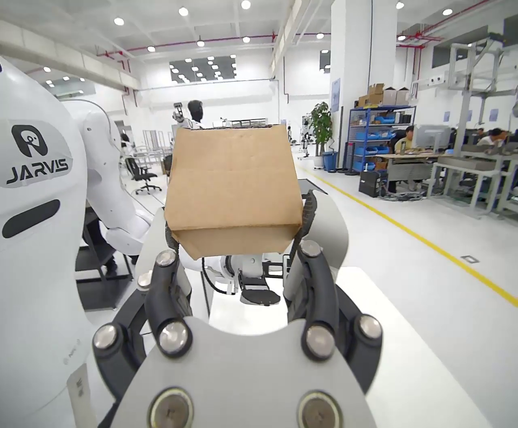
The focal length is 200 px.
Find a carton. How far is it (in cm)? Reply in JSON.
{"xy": [232, 182], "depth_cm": 11.4}
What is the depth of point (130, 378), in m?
0.058
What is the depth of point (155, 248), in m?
0.095
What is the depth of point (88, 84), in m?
5.125
